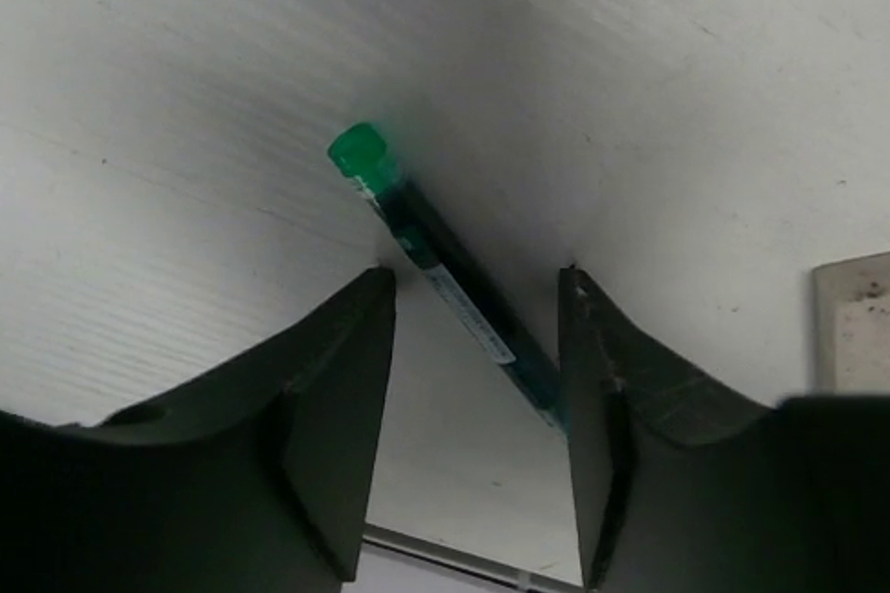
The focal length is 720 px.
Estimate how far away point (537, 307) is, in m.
0.154
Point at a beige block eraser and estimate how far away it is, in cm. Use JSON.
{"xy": [879, 303], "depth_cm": 13.9}
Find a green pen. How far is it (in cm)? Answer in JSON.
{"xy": [360, 150], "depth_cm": 12.6}
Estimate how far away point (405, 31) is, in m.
0.118
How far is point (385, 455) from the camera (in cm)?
18.6
